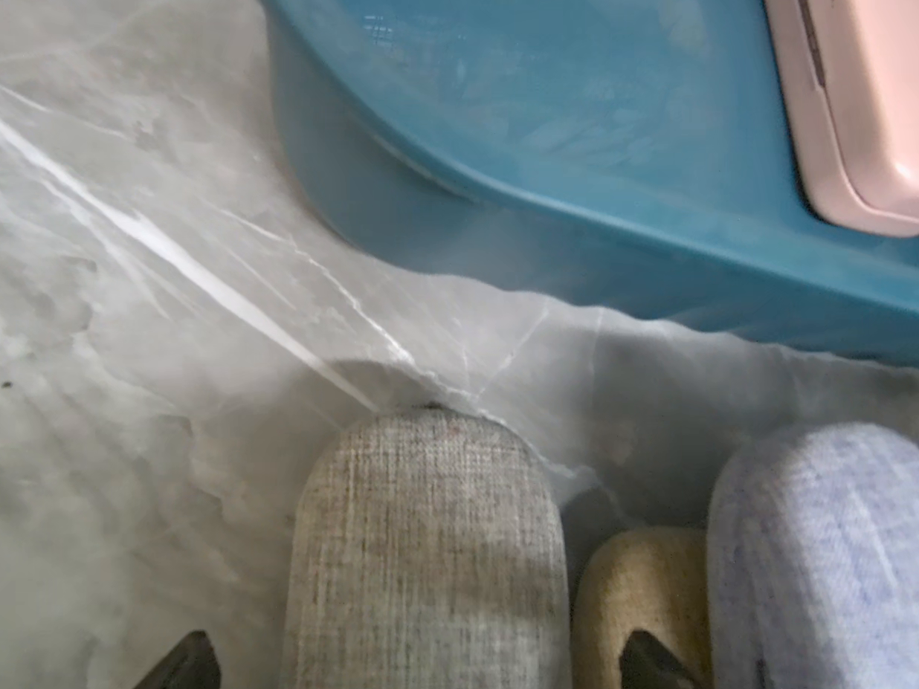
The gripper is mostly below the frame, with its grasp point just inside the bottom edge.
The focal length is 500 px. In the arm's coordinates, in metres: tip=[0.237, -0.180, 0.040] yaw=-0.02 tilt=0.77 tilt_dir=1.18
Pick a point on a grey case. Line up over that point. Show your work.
Grey case: pixel (424, 557)
Going straight down, the gripper lands at: (416, 662)
Gap right in the image ~ 0.001 m
Gap up in the image ~ 0.019 m
Image right, in the arm's axes = (cos(yaw), sin(yaw)) = (cos(-0.02), sin(-0.02)) = (1.000, -0.020)
Image up, in the arm's axes = (-sin(yaw), cos(yaw)) = (0.020, 1.000)
Move = gap right * image right + gap up * image up = 0.001 * (1.000, -0.020) + 0.019 * (0.020, 1.000) = (0.001, 0.019) m
Goal = tip + move = (0.237, -0.180) + (0.001, 0.019) = (0.238, -0.161) m
Length of the move = sqrt(0.001**2 + 0.019**2) = 0.019 m
Lined up already (within 0.02 m)? 0.019 < 0.02, so yes
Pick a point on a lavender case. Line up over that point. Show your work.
Lavender case: pixel (849, 596)
Going straight down, the gripper lands at: (416, 662)
Gap right in the image ~ 0.067 m
Gap up in the image ~ 0.013 m
Image right, in the arm's axes = (cos(yaw), sin(yaw)) = (cos(-0.02), sin(-0.02)) = (1.000, -0.020)
Image up, in the arm's axes = (-sin(yaw), cos(yaw)) = (0.020, 1.000)
Move = gap right * image right + gap up * image up = 0.067 * (1.000, -0.020) + 0.013 * (0.020, 1.000) = (0.067, 0.012) m
Goal = tip + move = (0.237, -0.180) + (0.067, 0.012) = (0.304, -0.168) m
Length of the move = sqrt(0.067**2 + 0.012**2) = 0.068 m
Lined up already (within 0.02 m)? 0.068 >= 0.02, so no
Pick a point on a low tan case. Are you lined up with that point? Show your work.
Low tan case: pixel (633, 580)
Going straight down, the gripper lands at: (416, 662)
Gap right in the image ~ 0.058 m
Gap up in the image ~ 0.011 m
Image right, in the arm's axes = (cos(yaw), sin(yaw)) = (cos(-0.02), sin(-0.02)) = (1.000, -0.020)
Image up, in the arm's axes = (-sin(yaw), cos(yaw)) = (0.020, 1.000)
Move = gap right * image right + gap up * image up = 0.058 * (1.000, -0.020) + 0.011 * (0.020, 1.000) = (0.058, 0.010) m
Goal = tip + move = (0.237, -0.180) + (0.058, 0.010) = (0.295, -0.170) m
Length of the move = sqrt(0.058**2 + 0.010**2) = 0.059 m
Lined up (within 0.02 m)? 0.059 >= 0.02, so no
